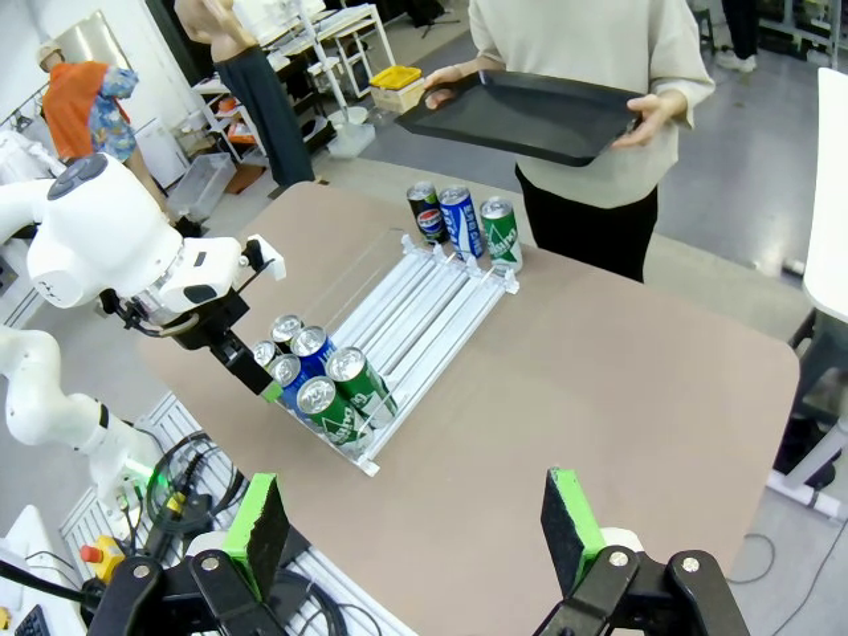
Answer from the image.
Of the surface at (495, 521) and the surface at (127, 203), the surface at (495, 521) is lower.
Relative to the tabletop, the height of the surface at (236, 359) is 25.6 cm.
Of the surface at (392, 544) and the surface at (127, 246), the surface at (392, 544) is lower.
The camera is 58.3 cm above the tabletop.
